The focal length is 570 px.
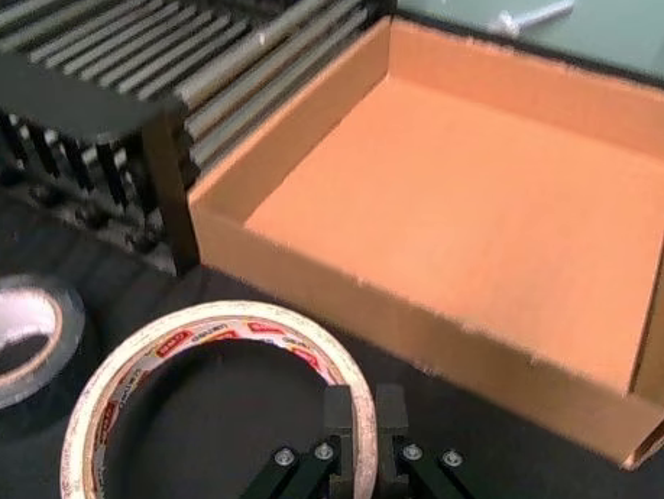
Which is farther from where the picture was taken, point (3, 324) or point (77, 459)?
point (3, 324)

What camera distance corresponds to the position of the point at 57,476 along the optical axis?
8.01 inches

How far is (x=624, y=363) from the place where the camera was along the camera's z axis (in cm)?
23.2

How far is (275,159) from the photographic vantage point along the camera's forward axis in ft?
0.958

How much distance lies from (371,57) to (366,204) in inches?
4.41

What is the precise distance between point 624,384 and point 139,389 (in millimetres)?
192

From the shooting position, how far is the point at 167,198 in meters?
0.229

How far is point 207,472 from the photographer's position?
204 millimetres

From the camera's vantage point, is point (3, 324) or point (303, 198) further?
point (303, 198)

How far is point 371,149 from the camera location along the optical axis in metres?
0.328

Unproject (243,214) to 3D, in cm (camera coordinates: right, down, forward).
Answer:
(-4.4, -1.7, 28.3)

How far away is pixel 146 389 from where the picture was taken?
22.6cm

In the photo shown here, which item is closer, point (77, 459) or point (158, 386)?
point (77, 459)

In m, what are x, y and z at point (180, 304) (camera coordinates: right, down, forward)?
(-0.067, 0.024, 0.254)

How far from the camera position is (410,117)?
35.0 cm

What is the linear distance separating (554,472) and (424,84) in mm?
255

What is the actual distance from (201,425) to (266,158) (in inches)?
5.18

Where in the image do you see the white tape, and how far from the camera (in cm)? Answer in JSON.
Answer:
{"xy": [226, 414], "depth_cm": 21.9}
